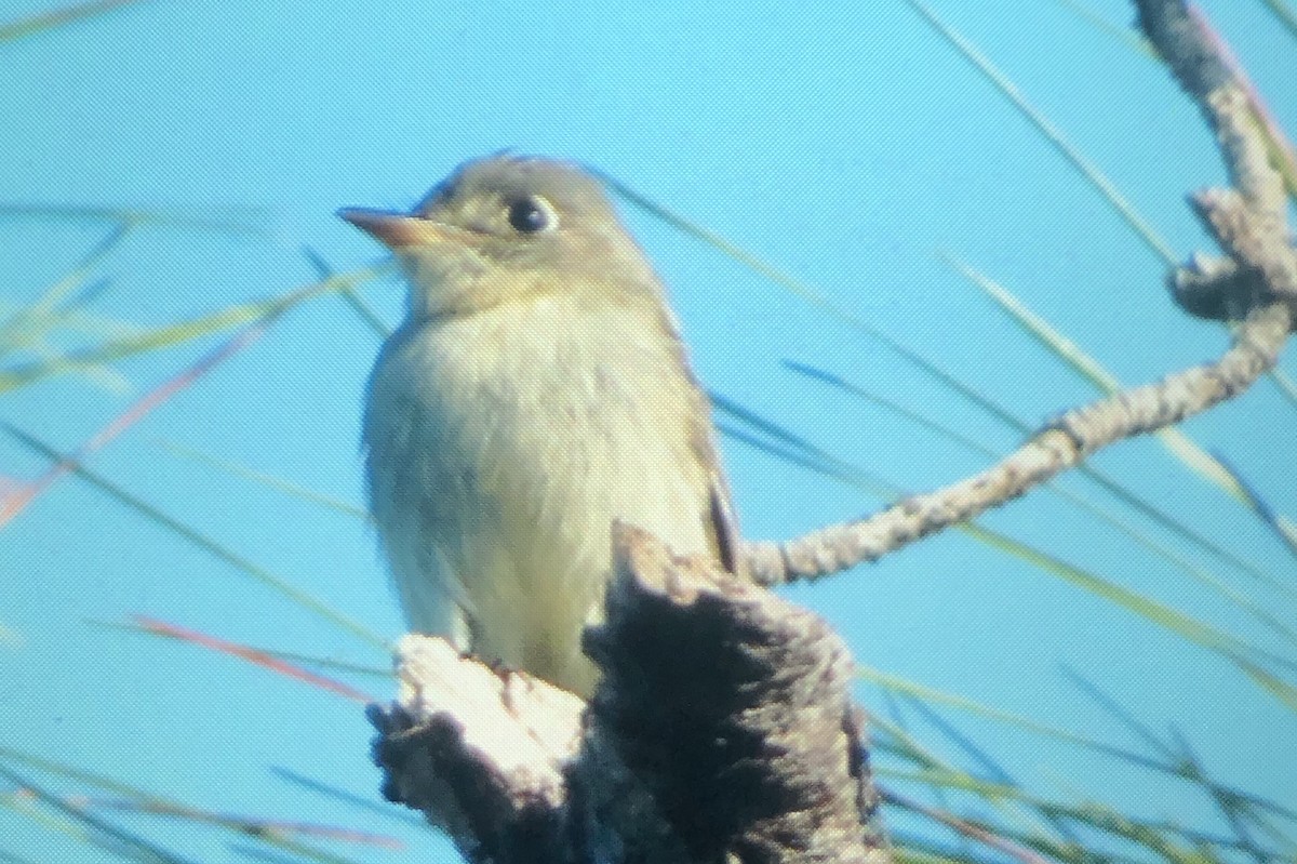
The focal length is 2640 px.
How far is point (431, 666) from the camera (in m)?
0.377
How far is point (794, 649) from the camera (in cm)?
32.9
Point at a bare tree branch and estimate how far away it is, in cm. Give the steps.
Pixel: (647, 733)
Edges: (375, 745), (861, 726)
Size in pixels = sqrt((861 - 375)**2 + (745 - 726)**2) = 486 px
Physical size ~ 6.2 cm
Depth = focal length * physical size / size in pixels = 2640 * 6.2 / 486 = 33.7 cm
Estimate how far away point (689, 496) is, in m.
0.497
